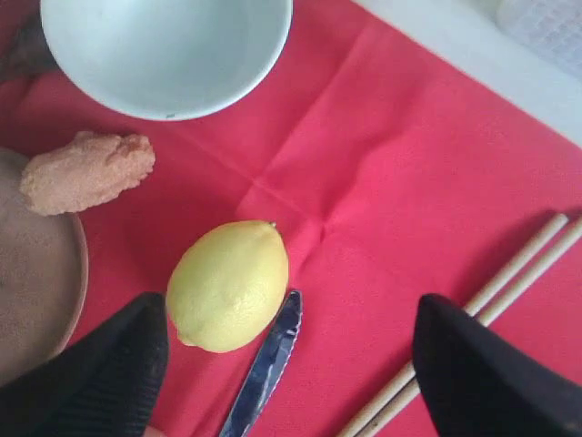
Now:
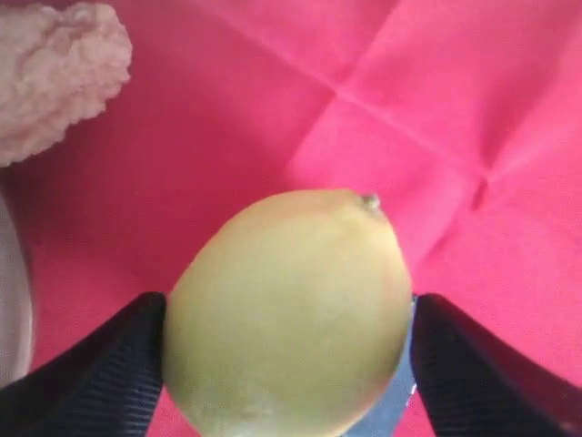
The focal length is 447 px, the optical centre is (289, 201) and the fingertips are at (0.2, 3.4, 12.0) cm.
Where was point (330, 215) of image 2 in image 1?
[255, 228]
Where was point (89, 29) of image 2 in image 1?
[137, 147]
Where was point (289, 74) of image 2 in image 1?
[231, 172]
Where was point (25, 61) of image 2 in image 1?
[109, 158]
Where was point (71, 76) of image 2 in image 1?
[127, 167]
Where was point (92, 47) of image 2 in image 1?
[138, 155]
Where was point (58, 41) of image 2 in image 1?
[123, 151]
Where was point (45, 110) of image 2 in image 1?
[114, 182]
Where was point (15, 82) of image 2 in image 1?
[104, 168]
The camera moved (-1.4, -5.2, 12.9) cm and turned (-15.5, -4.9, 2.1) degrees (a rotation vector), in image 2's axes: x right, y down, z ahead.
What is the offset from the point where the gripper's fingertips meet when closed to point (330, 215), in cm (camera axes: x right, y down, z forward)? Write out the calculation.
Same point in image 1: (255, 228)
Lens distortion: small
Without the rotation = (255, 228) rotated by (15.5, 4.9, -2.1) degrees = (292, 106)
Disparity in y = 106 - 215 = -109 px
Pixels from centre = 106 - 201 = -95 px
Depth = (focal length · move down - pixels from centre · move ahead) / disparity = (447 · (-5.2) - (-95) · 12.9) / (-109) = (-2324.4 - (-1225.5)) / (-109) = -1098.9 / (-109) = 10.1 cm
Right of the camera = (x - centre x) · depth / focal length = (330 - 289) · 10.1 / 447 = 0.9 cm
Down from the camera = (y - centre y) · depth / focal length = (215 - 201) · 10.1 / 447 = 0.3 cm
From the fingertips = (right, down, depth) - fingertips = (0.9, 0.3, 10.1) - (0.2, 3.4, 12.0) = (0.7, -3.1, -1.9) cm
Between the fingers? no
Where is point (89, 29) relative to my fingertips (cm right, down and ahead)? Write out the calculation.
Same point in image 1: (137, 147)
Lens distortion: small
Without the rotation = (137, 147) rotated by (15.5, 4.9, -2.1) degrees = (165, 25)
Disparity in x = 165 - 89 = 76 px
Pixels from centre = 165 - 289 = -124 px
Depth = (focal length · move right - pixels from centre · move ahead) / disparity = (447 · (-1.4) - (-124) · 12.9) / 76 = (-625.8 - (-1599.6)) / 76 = 973.8 / 76 = 12.8 cm
Right of the camera = (x - centre x) · depth / focal length = (89 - 289) · 12.8 / 447 = -5.7 cm
Down from the camera = (y - centre y) · depth / focal length = (29 - 201) · 12.8 / 447 = -4.9 cm
From the fingertips = (right, down, depth) - fingertips = (-5.7, -4.9, 12.8) - (0.2, 3.4, 12.0) = (-5.9, -8.3, 0.8) cm
Between the fingers? no
